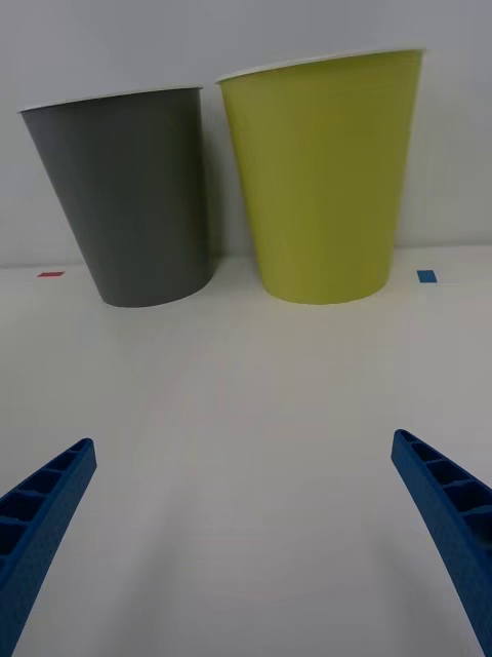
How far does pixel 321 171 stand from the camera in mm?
370

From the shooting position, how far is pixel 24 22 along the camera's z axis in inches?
19.27

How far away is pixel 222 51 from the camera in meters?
0.47

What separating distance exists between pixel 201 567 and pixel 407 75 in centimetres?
40.4

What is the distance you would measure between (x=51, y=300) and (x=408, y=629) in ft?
1.76

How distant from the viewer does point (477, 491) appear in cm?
11.5

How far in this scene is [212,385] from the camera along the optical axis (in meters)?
0.34

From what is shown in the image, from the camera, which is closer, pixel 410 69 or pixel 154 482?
pixel 154 482

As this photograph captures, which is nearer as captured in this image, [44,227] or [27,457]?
[27,457]

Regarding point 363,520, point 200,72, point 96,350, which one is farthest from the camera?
point 200,72

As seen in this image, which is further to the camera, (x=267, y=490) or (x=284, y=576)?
(x=267, y=490)

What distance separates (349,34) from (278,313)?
326 millimetres

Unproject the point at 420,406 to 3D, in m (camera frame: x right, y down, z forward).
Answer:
(0.129, 0.056, 0.293)

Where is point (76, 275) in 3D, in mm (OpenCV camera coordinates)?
(-265, -85, 632)

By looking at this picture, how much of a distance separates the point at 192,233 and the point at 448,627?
1.391 feet

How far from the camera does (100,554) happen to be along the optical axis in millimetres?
220

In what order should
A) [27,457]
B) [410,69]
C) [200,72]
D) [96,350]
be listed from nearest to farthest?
[27,457] < [410,69] < [96,350] < [200,72]

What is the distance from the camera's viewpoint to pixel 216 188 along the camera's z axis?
0.57 meters

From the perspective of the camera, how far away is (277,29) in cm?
45.6

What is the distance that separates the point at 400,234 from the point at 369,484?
42.4 cm

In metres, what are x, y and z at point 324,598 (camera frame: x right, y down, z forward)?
(0.038, 0.127, 0.188)

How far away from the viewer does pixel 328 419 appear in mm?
293

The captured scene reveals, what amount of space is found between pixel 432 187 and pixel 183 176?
32.6 cm
